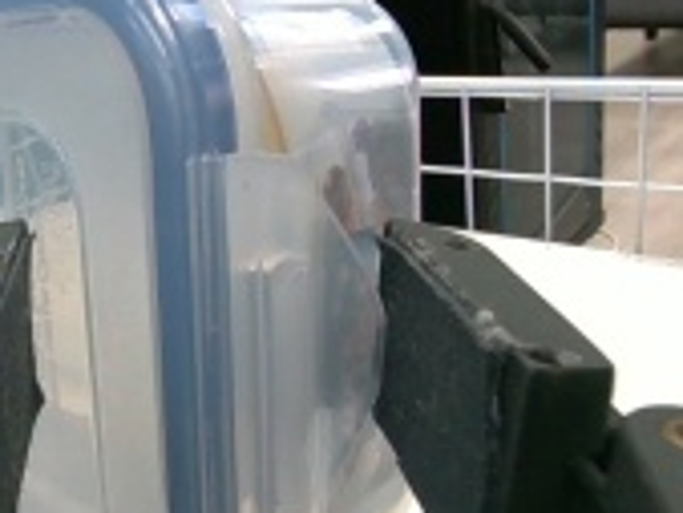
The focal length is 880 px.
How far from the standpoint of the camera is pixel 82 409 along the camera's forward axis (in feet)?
0.351

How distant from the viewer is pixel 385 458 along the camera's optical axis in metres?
0.126

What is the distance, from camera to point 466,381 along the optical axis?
88 millimetres

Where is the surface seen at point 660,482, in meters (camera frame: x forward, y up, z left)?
(0.071, -0.017, -0.023)

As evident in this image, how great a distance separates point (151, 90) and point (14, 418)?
36 mm

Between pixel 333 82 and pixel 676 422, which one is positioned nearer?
pixel 676 422

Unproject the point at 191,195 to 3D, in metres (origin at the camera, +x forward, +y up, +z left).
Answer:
(0.086, 0.006, 0.015)

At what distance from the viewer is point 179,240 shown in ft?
0.288

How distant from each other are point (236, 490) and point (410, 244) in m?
0.034

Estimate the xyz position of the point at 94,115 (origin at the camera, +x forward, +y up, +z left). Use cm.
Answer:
(9.3, 1.6, 2.7)

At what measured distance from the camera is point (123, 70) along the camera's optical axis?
0.088 meters

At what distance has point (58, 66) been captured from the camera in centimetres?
9.5

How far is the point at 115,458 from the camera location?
0.101 metres

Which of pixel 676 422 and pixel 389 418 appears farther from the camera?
pixel 389 418

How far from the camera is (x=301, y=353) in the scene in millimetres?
100

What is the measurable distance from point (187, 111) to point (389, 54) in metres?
0.037

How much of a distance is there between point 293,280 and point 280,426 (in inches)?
0.66

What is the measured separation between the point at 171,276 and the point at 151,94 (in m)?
0.019

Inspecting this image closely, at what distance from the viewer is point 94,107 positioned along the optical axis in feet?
0.304
